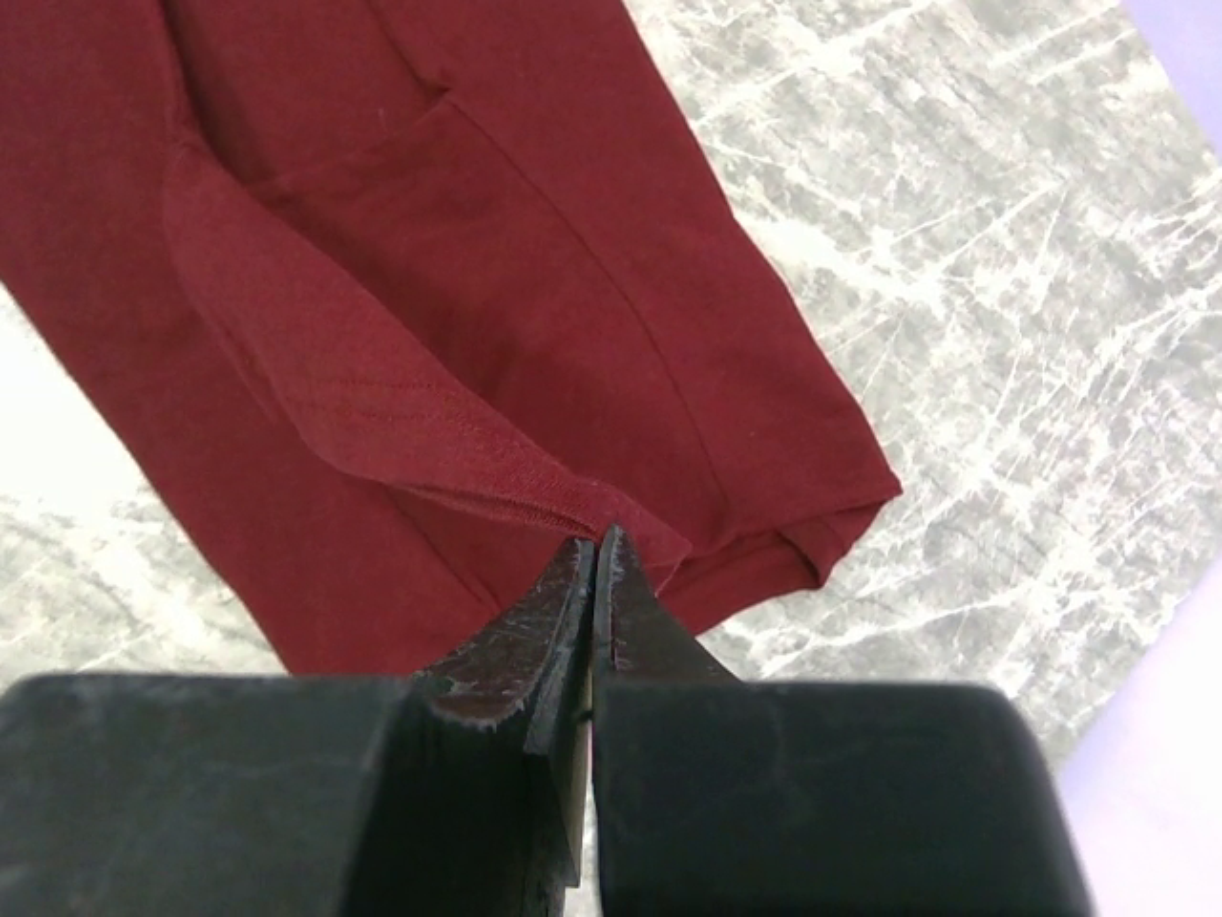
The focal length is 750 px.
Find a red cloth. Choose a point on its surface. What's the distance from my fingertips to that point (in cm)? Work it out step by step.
Where the fingertips would meet: at (598, 548), depth: about 14.9 cm
Red cloth: at (401, 277), depth: about 30.0 cm
Ahead = object depth - fingertip depth = 30.0 - 14.9 = 15.1 cm
Right of the fingertips: about -8.4 cm
Down from the fingertips: about -8.9 cm
Straight-line distance = sqrt(ahead^2 + right^2 + down^2) = sqrt(15.1^2 + (-8.4)^2 + (-8.9)^2) = 19.4 cm
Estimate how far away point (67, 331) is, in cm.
27.2
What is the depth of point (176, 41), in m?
0.275
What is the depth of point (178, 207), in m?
0.267
